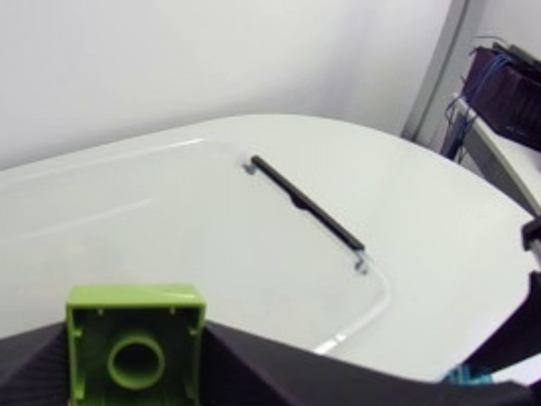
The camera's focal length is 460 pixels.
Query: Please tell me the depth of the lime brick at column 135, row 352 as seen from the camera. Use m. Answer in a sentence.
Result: Along the camera's viewing axis, the lime brick at column 135, row 352 is 0.099 m out.
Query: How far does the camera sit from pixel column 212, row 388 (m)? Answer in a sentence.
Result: Along the camera's viewing axis, pixel column 212, row 388 is 0.088 m out.
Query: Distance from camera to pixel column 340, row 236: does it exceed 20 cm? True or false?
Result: true
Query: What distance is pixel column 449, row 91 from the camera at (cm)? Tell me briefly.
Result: The depth of pixel column 449, row 91 is 91.8 cm.
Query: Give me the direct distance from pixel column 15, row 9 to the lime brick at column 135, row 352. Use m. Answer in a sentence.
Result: Measured point to point, pixel column 15, row 9 and the lime brick at column 135, row 352 are 0.474 m apart.
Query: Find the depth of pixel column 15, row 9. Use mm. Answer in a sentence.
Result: Relative to the camera, pixel column 15, row 9 sits at a depth of 416 mm.
